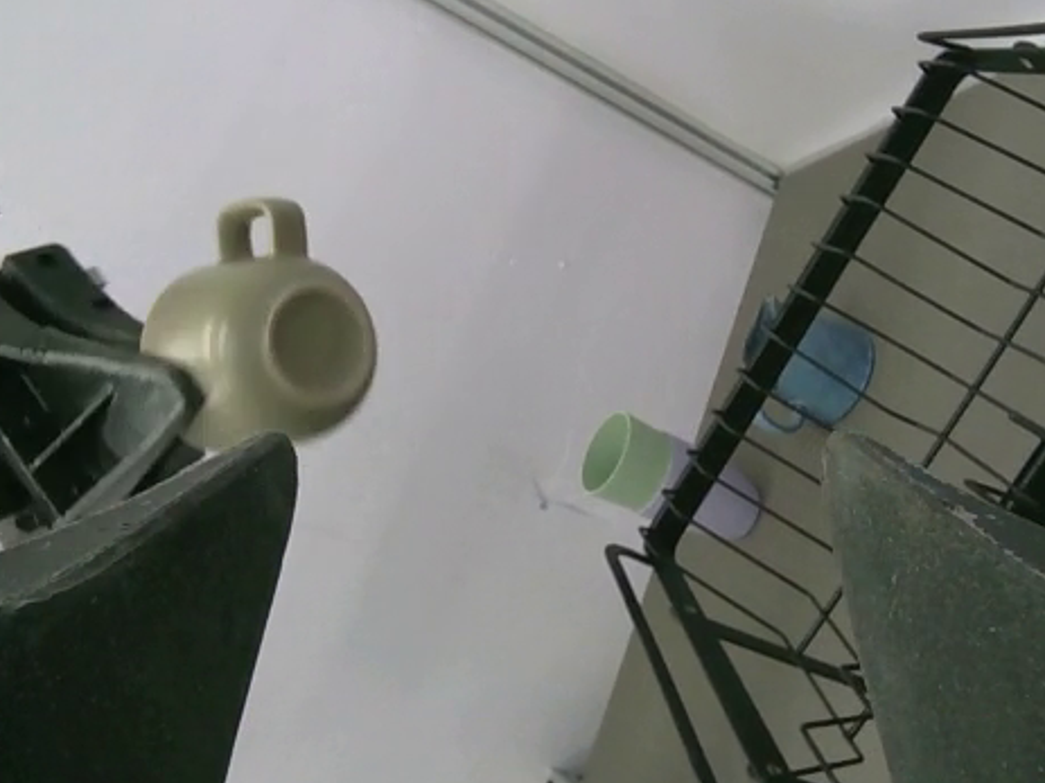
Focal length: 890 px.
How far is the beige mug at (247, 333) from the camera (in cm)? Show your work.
Actual span ≈ 5.6 cm
Opposite edges: (180, 367), (348, 283)
Span in pixels = √((348 − 180)² + (367 − 283)²) = 188 px
Depth = focal length × actual span ÷ span in pixels = 890 × 5.6 ÷ 188 = 26.5 cm
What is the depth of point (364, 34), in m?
0.944
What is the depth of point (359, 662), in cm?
88.1
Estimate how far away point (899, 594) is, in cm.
11.5
